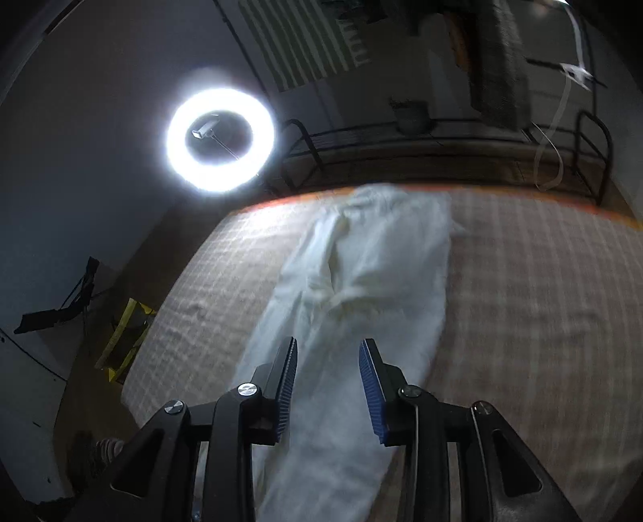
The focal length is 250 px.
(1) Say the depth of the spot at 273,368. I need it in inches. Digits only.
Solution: 3.8
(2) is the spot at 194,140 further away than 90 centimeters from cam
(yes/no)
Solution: No
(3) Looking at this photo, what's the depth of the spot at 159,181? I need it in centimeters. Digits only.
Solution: 209.5
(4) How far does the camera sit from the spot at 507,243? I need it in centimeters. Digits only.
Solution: 28.1
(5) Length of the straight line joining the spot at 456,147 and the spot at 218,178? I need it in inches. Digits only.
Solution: 45.0
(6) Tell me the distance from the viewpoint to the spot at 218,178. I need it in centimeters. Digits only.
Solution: 54.9
